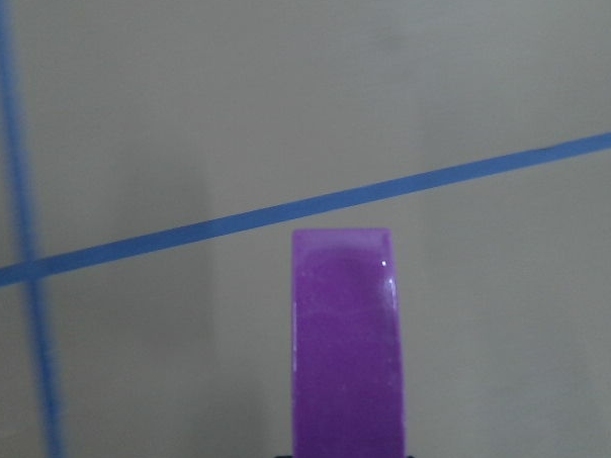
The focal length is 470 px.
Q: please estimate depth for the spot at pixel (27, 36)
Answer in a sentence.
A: The camera is 27.1 cm from the spot at pixel (27, 36).
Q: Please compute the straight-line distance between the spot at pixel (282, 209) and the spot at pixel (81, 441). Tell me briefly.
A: Just about 16.8 cm.
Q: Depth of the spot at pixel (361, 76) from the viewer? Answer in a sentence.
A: The camera is 28.5 cm from the spot at pixel (361, 76).
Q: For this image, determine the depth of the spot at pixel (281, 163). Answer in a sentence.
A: It's roughly 27.7 cm from the lens.
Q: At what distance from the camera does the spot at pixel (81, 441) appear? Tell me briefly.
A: 25.6 cm from the camera.
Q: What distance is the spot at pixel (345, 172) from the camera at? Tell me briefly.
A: 28.0 cm, roughly.
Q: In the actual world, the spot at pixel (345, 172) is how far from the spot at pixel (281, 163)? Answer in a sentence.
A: That's roughly 3.8 cm.
